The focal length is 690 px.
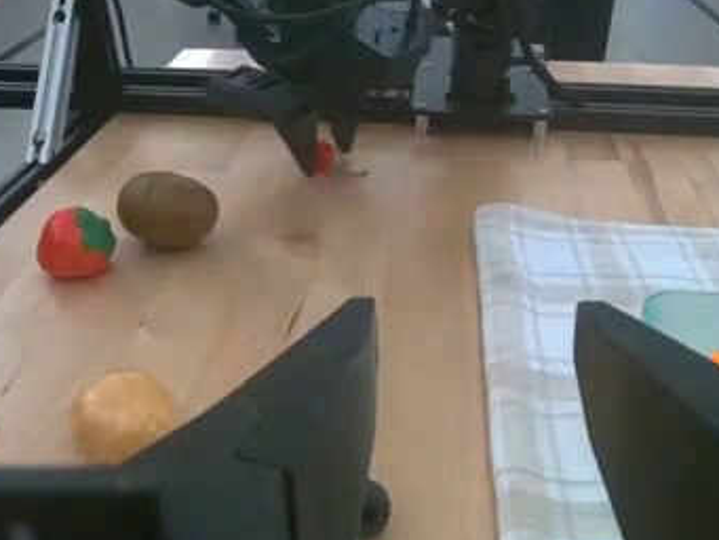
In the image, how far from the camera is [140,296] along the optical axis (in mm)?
431

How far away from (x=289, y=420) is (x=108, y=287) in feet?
1.31

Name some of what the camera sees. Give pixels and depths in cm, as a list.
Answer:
- kiwi (167, 209): 44.7 cm

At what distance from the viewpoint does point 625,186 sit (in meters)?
0.53

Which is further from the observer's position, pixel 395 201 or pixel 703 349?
pixel 395 201

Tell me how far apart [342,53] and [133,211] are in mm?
177

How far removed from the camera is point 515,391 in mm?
349

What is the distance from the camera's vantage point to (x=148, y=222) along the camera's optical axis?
0.45m

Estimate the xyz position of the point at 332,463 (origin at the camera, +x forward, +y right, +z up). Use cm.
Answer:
(8.1, -0.3, -2.2)

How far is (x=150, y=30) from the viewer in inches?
120.95

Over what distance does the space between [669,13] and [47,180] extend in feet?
12.23

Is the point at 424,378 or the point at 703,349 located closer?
the point at 703,349

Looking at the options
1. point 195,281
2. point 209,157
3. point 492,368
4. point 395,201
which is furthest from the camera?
point 209,157

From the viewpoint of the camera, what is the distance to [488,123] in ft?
1.98

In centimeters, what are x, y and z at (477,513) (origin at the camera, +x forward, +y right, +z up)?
(30.3, 5.2, -10.7)

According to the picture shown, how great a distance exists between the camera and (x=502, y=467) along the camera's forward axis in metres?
0.31

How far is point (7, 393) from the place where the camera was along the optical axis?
1.214ft

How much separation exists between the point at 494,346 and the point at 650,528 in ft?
0.97
